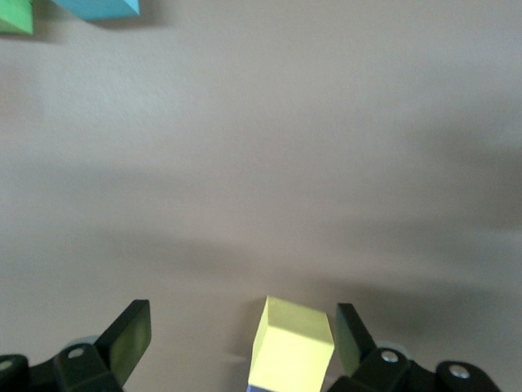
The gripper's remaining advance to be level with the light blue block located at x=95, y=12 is 14.9 centimetres.
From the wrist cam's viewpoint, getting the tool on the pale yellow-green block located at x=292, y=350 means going down.
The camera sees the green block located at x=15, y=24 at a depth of 29.4 centimetres.
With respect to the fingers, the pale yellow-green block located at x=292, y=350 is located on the right.
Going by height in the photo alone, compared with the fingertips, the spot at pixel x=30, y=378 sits lower.
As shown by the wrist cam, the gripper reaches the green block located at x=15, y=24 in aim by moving up.
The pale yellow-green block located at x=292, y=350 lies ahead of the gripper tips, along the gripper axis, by 10.4 centimetres.
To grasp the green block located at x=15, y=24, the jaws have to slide left.
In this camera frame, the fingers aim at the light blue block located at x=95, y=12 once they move up.
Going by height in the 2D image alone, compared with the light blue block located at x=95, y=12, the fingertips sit lower.
